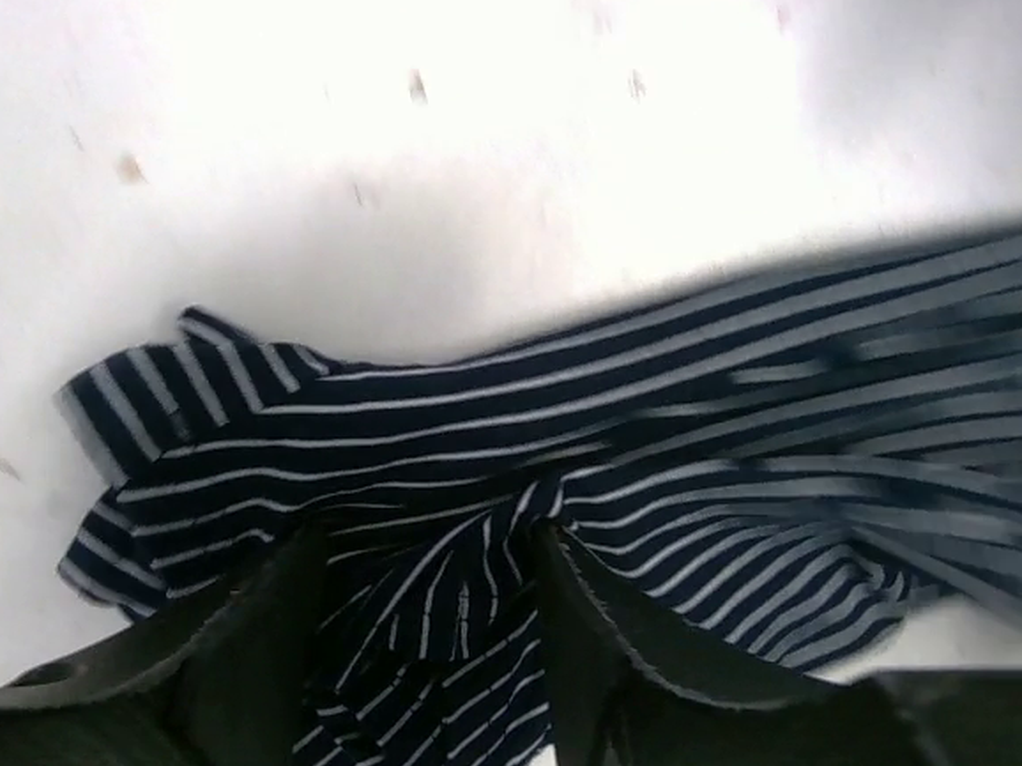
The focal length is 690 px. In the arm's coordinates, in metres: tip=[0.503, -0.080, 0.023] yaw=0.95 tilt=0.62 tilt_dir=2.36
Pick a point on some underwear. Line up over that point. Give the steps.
Underwear: at (686, 427)
Going straight down, the gripper lands at: (428, 521)
Gap right in the picture ≈ 0.060 m
Gap up in the picture ≈ 0.019 m
Picture right, in the arm's axes = (cos(yaw), sin(yaw)) = (cos(0.95), sin(0.95)) = (0.582, 0.813)
Picture up, in the arm's axes = (-sin(yaw), cos(yaw)) = (-0.813, 0.582)
Move = gap right × picture right + gap up × picture up = 0.060 × (0.582, 0.813) + 0.019 × (-0.813, 0.582) = (0.019, 0.060) m
Goal = tip + move = (0.503, -0.080) + (0.019, 0.060) = (0.522, -0.020) m
Length of the move = √(0.019² + 0.060²) = 0.063 m
Lined up already (within 0.02 m)? 0.063 ≥ 0.02, so no
